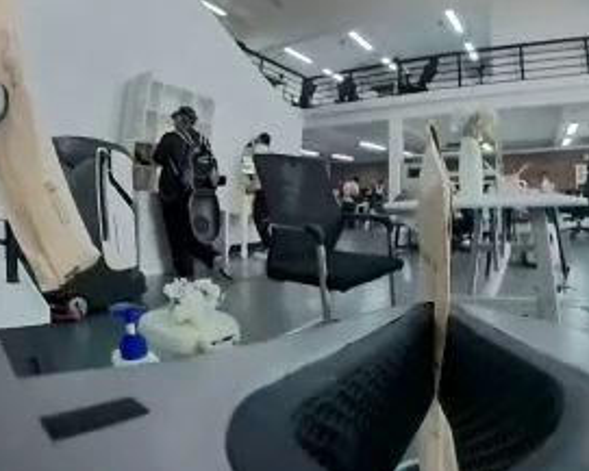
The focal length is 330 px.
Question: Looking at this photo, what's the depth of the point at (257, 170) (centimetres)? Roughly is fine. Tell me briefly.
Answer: The point at (257, 170) is at a depth of 156 centimetres.

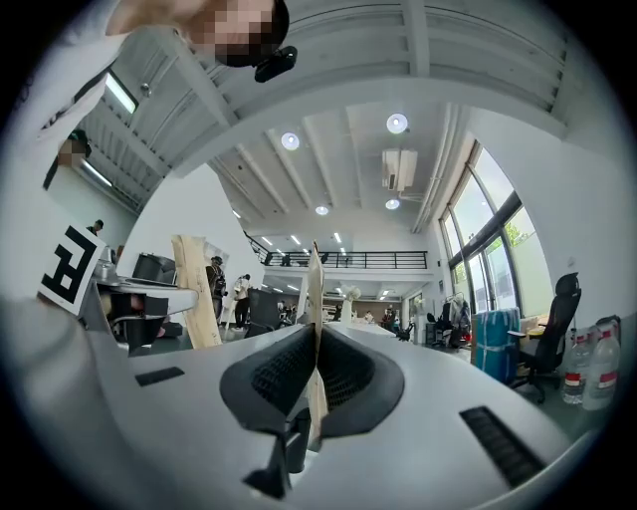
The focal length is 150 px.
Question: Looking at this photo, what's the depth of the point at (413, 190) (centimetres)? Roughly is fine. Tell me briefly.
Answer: The point at (413, 190) is at a depth of 488 centimetres.

